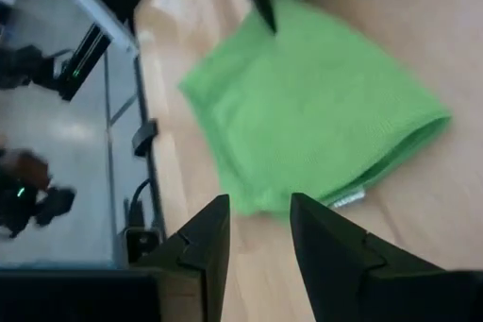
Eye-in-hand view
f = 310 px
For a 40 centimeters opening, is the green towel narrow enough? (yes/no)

yes

